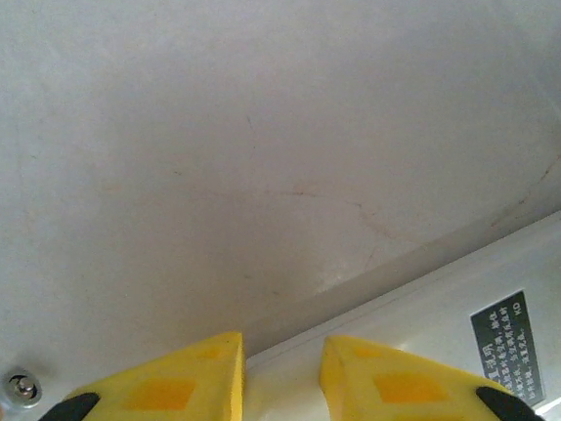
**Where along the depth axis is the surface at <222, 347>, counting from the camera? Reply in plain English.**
It's about 81 mm away.

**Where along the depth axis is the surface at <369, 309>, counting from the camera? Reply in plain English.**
It's about 106 mm away.

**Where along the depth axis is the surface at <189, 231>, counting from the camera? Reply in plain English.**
It's about 91 mm away.

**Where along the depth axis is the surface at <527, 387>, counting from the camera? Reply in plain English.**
It's about 108 mm away.

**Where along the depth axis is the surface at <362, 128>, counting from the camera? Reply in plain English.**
It's about 96 mm away.

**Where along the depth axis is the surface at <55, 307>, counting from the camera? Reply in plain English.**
It's about 87 mm away.

